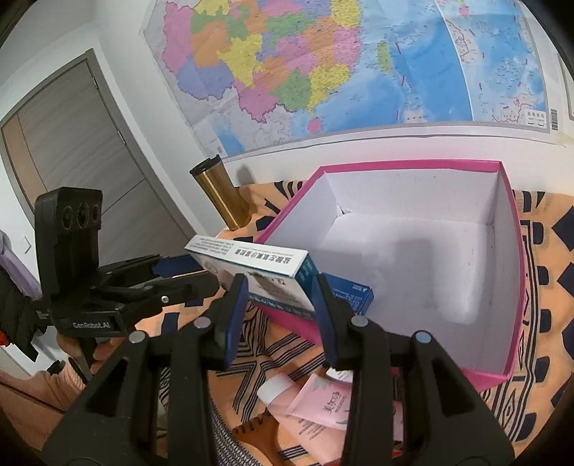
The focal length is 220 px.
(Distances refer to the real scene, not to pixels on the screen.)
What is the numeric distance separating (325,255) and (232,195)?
29.7 cm

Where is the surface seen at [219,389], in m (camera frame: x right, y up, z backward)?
(-0.080, -0.222, -0.229)

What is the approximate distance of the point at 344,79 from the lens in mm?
269

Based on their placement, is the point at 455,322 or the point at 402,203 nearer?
the point at 455,322

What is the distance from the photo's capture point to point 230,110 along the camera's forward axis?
19.25 inches

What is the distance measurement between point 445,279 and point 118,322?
0.31 m

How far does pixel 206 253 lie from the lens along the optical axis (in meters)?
0.16

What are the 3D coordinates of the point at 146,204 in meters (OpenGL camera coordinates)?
(-0.855, 0.135, -1.250)

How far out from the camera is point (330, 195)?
1.242 feet

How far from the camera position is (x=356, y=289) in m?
0.24

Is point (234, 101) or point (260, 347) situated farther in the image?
point (234, 101)

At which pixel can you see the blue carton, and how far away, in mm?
[353,294], 238 mm

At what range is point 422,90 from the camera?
20.2 centimetres

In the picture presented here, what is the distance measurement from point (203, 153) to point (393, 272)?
724 millimetres

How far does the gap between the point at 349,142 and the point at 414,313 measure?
0.28 metres

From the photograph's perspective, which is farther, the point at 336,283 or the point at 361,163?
the point at 361,163

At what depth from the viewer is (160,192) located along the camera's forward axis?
129.6cm

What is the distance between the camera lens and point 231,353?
69 mm
